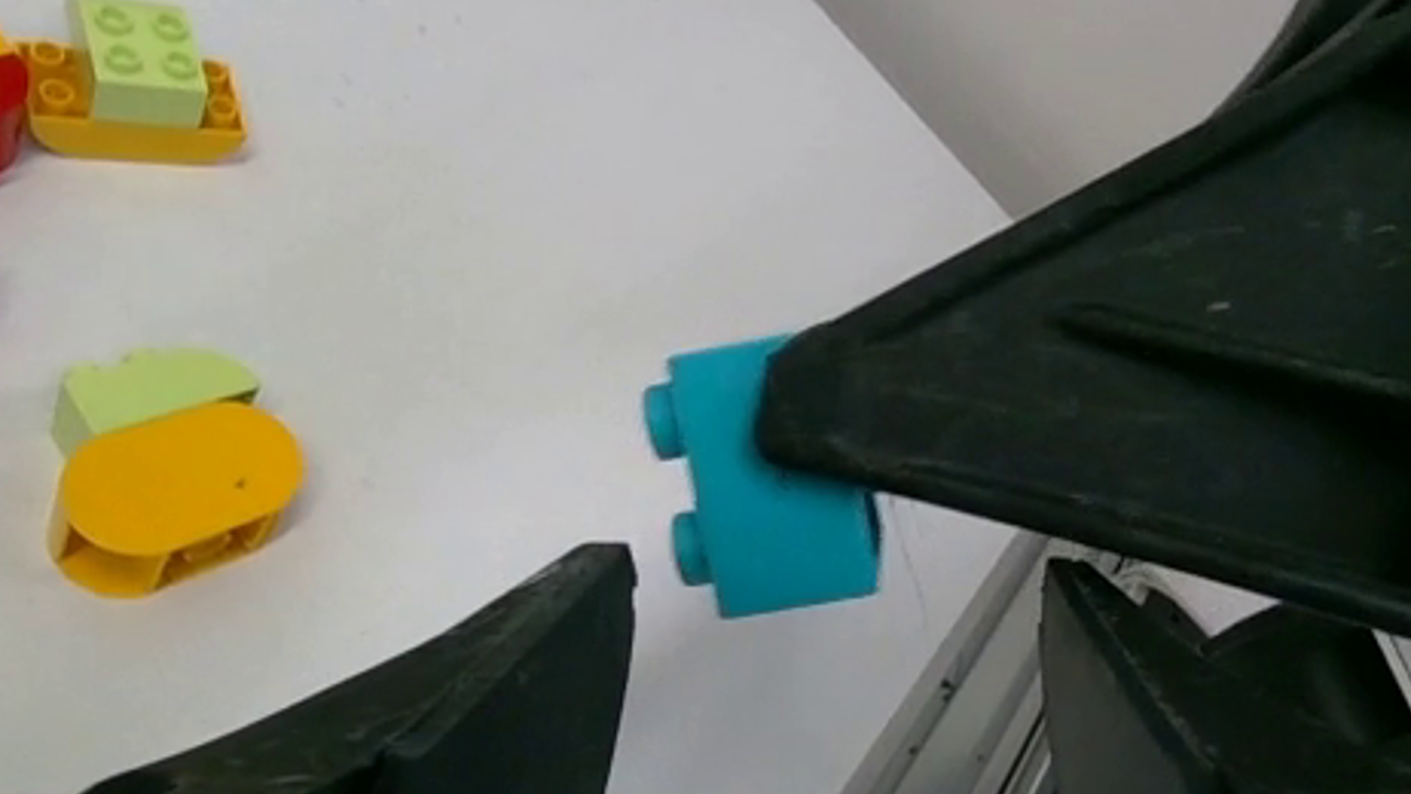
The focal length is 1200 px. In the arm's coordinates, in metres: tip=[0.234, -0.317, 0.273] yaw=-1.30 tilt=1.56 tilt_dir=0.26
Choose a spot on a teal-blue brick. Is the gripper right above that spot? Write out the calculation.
Teal-blue brick: at (771, 539)
Where the gripper would land: (827, 584)
Offset right in the image ≈ -0.012 m
Offset up in the image ≈ -0.002 m
Image right, in the arm's axes = (cos(yaw), sin(yaw)) = (cos(-1.30), sin(-1.30)) = (0.267, -0.964)
Image up, in the arm's axes = (-sin(yaw), cos(yaw)) = (0.964, 0.267)
Move = offset right × image right + offset up × image up = -0.012 × (0.267, -0.964) + (-0.002) × (0.964, 0.267) = (-0.005, 0.011) m
New position = tip + move = (0.234, -0.317) + (-0.005, 0.011) = (0.229, -0.306) m
Length of the move = √((-0.005)² + 0.011²) = 0.012 m
Lined up (within 0.02 m)? 0.012 < 0.02, so yes
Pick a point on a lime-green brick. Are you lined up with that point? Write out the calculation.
Lime-green brick: at (148, 65)
Where the gripper would land: (827, 584)
Offset right in the image ≈ -0.133 m
Offset up in the image ≈ 0.250 m
Image right, in the arm's axes = (cos(yaw), sin(yaw)) = (cos(-1.30), sin(-1.30)) = (0.267, -0.964)
Image up, in the arm's axes = (-sin(yaw), cos(yaw)) = (0.964, 0.267)
Move = offset right × image right + offset up × image up = -0.133 × (0.267, -0.964) + 0.250 × (0.964, 0.267) = (0.205, 0.195) m
New position = tip + move = (0.234, -0.317) + (0.205, 0.195) = (0.439, -0.122) m
Length of the move = √(0.205² + 0.195²) = 0.283 m
Lined up (within 0.02 m)? 0.283 ≥ 0.02, so no
